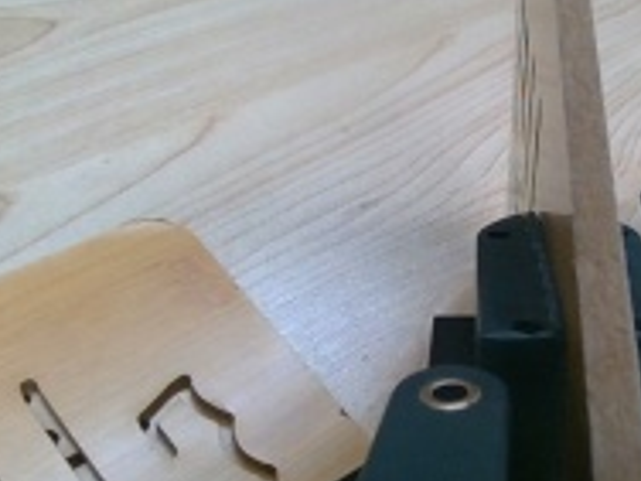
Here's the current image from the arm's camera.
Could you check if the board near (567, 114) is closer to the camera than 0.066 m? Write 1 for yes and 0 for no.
0
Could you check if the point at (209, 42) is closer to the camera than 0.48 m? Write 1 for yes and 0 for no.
1
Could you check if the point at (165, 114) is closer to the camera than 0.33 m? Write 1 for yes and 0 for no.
1
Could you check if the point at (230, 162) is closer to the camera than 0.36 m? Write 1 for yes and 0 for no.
1
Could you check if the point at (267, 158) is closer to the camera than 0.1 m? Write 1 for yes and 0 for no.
0
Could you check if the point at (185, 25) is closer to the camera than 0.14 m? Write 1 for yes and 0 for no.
0
